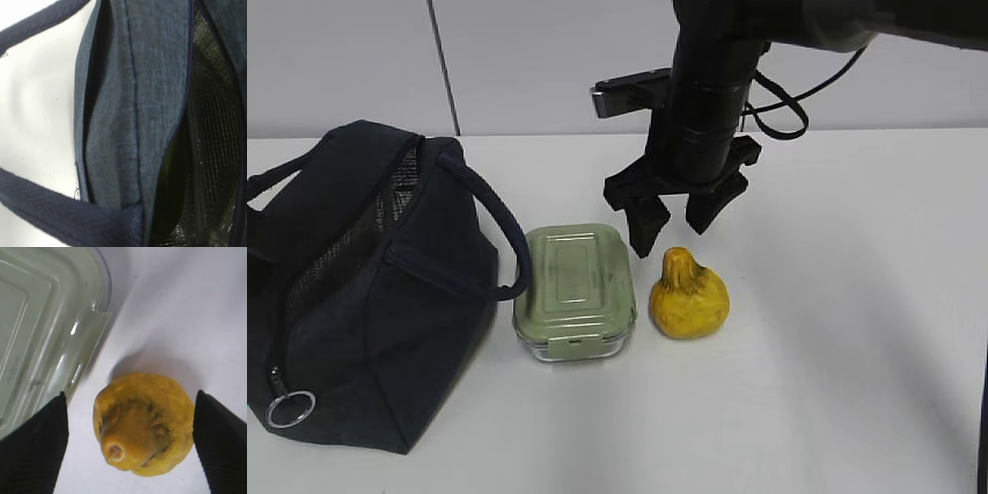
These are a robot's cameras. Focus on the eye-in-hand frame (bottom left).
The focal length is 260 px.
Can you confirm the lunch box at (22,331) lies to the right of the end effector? Nope
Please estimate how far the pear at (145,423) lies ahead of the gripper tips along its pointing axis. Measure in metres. 0.029
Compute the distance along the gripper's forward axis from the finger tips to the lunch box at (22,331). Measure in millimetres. 104
